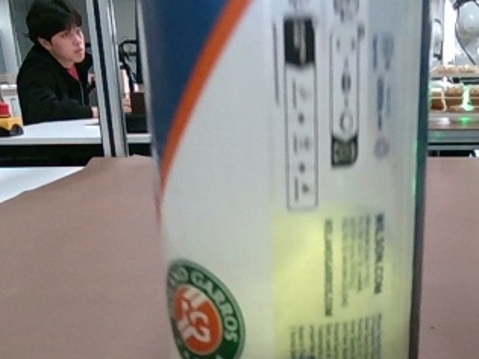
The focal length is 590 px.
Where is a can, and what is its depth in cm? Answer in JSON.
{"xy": [285, 258], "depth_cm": 13.3}
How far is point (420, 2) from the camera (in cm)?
13.2
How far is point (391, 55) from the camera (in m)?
0.128
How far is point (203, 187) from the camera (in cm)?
13.2
